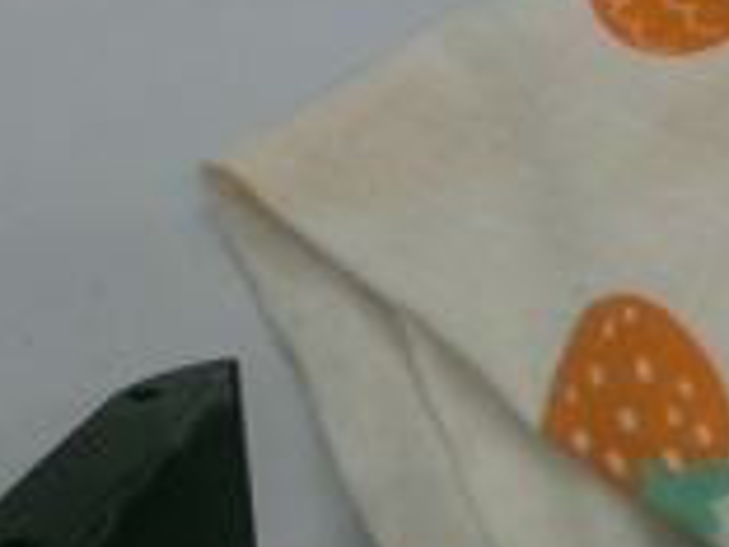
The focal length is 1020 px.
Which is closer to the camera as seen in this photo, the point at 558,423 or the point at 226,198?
the point at 558,423

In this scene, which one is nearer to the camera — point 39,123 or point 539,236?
point 539,236

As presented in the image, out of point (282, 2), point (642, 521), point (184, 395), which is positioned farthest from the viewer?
point (282, 2)

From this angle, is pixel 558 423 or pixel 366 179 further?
pixel 366 179

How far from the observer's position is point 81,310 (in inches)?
5.78

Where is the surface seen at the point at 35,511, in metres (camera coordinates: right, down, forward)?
(-0.023, 0.017, 0.075)

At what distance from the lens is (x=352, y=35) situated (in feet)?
0.56

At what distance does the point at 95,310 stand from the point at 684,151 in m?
0.08

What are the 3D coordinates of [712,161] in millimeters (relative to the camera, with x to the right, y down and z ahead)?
(46, -15, 129)

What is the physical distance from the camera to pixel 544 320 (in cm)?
12.7

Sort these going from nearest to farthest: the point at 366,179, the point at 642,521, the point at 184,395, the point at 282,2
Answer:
the point at 184,395
the point at 642,521
the point at 366,179
the point at 282,2

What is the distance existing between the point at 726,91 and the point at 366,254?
5.4 cm

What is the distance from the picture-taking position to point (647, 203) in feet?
0.43

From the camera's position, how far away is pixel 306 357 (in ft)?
0.45

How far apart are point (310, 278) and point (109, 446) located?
6.3 centimetres

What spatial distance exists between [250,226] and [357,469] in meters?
0.04

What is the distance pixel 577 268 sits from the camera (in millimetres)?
129

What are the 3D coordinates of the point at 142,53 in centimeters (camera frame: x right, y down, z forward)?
(-3.4, -3.4, 17.2)

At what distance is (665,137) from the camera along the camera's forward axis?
0.13m

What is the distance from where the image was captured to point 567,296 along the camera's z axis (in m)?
0.13

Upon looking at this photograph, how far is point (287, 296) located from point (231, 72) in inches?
1.71

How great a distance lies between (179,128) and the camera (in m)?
0.16

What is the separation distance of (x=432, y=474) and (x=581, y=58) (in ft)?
0.20
